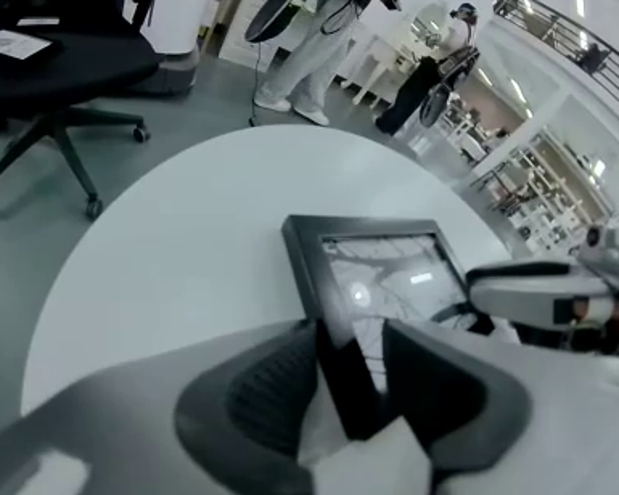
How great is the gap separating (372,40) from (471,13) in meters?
1.09

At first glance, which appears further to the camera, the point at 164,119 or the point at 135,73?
the point at 164,119

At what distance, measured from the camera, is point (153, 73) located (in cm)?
51.2

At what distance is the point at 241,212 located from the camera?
0.14 metres

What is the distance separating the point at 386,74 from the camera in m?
2.18

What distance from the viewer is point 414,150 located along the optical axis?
2598mm

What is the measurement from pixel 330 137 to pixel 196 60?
4.203 feet

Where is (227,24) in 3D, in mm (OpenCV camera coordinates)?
(-806, -1891, 1561)

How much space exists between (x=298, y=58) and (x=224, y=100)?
1.666ft

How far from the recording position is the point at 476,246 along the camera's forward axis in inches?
10.89

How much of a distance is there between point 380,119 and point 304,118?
1.12m

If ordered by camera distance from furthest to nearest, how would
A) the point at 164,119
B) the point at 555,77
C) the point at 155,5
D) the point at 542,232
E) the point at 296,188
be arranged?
the point at 542,232 > the point at 555,77 > the point at 164,119 > the point at 155,5 > the point at 296,188

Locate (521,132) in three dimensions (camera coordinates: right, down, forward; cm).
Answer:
(372.9, -190.4, 297.2)

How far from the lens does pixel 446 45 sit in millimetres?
1500

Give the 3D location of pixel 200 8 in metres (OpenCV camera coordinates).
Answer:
(-0.537, -1.013, 0.729)

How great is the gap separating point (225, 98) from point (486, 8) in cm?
360.1

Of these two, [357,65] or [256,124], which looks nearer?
[256,124]

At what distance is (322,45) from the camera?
1029mm

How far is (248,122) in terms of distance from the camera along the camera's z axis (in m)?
1.29

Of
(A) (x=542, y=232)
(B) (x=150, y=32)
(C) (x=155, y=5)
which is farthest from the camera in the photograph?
(A) (x=542, y=232)

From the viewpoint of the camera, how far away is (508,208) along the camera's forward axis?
3.30 metres

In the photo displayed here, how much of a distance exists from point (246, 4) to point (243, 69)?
1.600ft

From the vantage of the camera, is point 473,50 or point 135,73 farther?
point 473,50
